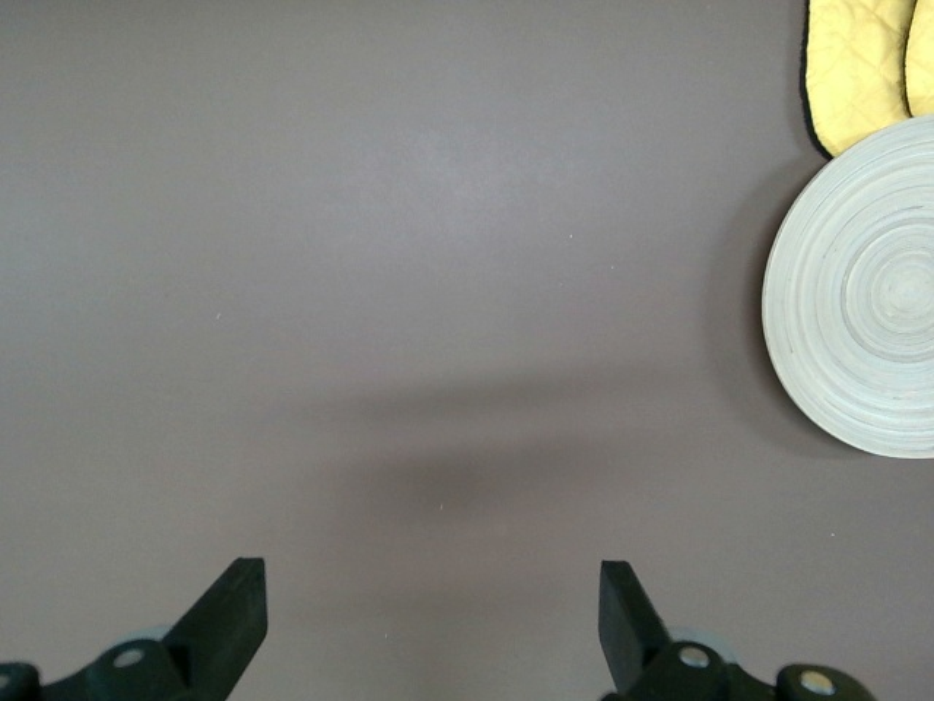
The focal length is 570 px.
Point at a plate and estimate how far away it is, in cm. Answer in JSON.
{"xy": [848, 292], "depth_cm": 50.5}
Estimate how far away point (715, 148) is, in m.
0.497
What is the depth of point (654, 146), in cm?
49.8
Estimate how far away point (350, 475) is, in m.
0.549
